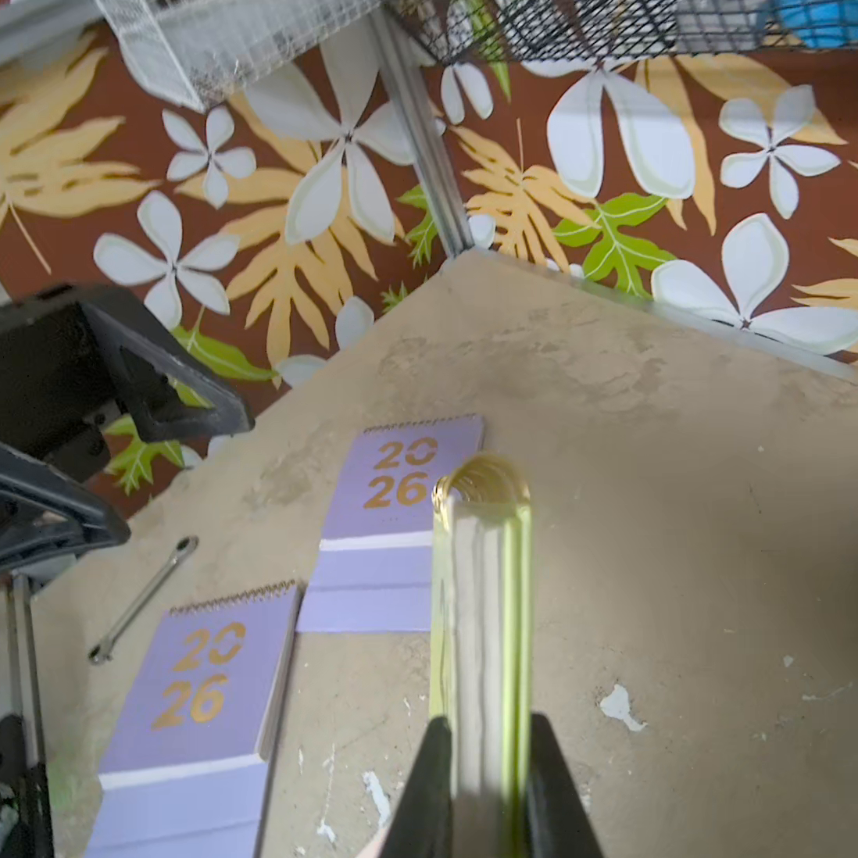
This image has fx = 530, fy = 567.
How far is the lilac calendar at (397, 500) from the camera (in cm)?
51.5
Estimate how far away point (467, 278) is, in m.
0.763
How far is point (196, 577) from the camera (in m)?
0.557
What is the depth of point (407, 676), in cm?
41.5
